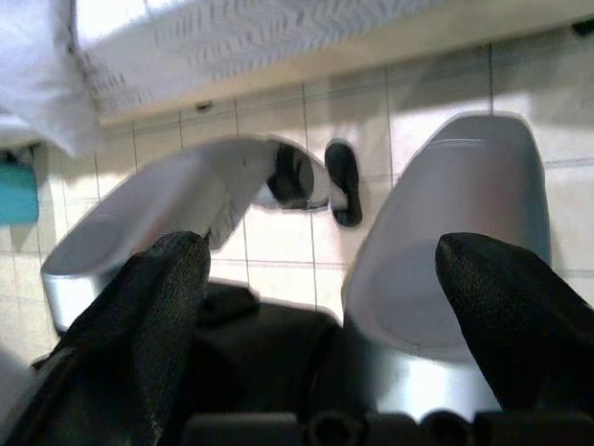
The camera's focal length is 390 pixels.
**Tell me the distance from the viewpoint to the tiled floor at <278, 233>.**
Somewhere near 34 in.

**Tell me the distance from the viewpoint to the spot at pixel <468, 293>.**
Somewhere near 4 in.

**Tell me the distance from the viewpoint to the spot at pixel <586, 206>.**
Somewhere near 24 in.

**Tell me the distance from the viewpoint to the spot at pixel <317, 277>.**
Somewhere near 33 in.

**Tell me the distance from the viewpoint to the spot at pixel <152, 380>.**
Somewhere near 3 in.

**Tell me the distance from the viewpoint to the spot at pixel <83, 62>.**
Somewhere near 23 in.

